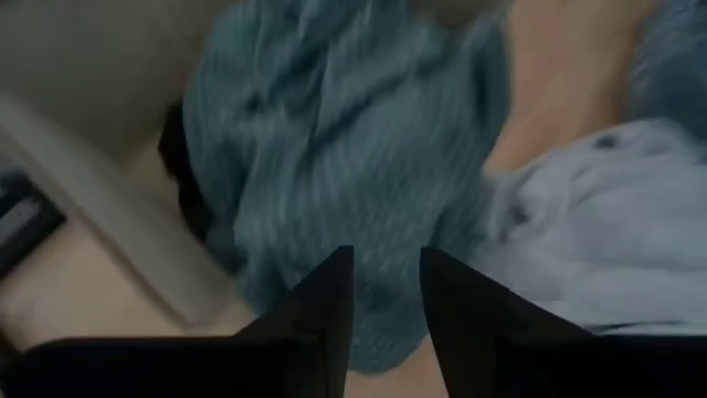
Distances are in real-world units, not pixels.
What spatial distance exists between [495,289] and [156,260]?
0.574 ft

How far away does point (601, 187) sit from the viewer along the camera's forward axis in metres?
0.33

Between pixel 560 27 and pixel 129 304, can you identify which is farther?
pixel 560 27

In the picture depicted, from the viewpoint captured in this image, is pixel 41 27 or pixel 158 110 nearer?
pixel 41 27

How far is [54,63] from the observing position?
27.3 centimetres

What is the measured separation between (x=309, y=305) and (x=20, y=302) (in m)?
0.47

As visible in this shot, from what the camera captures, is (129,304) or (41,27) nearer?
(41,27)

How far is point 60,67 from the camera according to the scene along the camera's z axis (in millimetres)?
277

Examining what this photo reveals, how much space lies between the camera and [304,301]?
71 mm

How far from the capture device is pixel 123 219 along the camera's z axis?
7.93 inches

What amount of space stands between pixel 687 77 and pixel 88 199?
499mm

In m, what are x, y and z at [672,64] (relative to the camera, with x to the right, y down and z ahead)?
(0.319, -0.139, 0.357)

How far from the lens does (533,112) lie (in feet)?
1.37

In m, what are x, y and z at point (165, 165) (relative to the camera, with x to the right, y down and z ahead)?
(-0.207, -0.041, 0.385)

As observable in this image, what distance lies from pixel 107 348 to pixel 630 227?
1.207 ft

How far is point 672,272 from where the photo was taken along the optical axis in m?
0.27

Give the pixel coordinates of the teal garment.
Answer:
(330,144)

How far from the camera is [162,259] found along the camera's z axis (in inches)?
7.63
